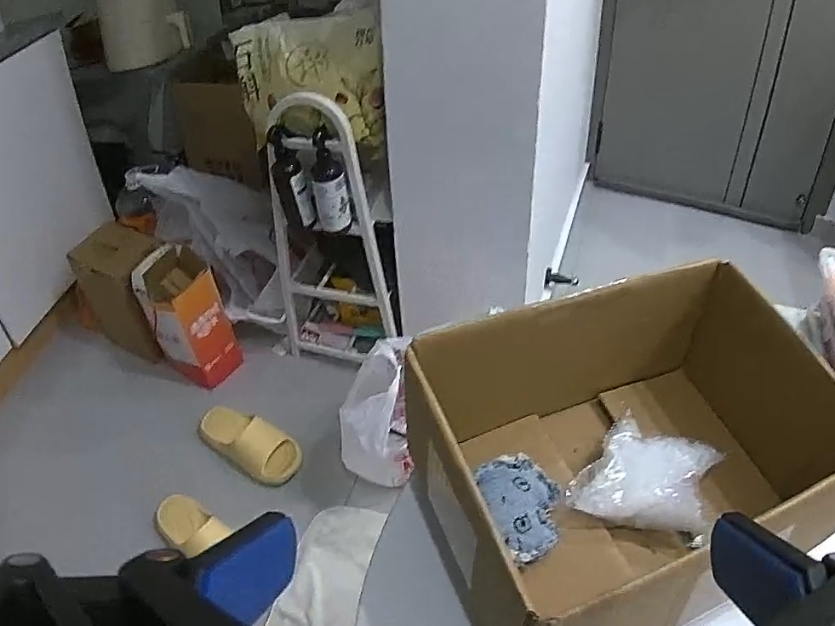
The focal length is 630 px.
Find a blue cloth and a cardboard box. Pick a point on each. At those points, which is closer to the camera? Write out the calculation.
Blue cloth: at (519, 492), depth ≈ 33.0 cm
Cardboard box: at (174, 285), depth ≈ 116.7 cm
Depths: 33.0 < 116.7
Closer to the camera: blue cloth
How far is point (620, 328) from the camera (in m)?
0.368
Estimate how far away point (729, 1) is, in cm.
143.8
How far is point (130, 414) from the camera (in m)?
1.247
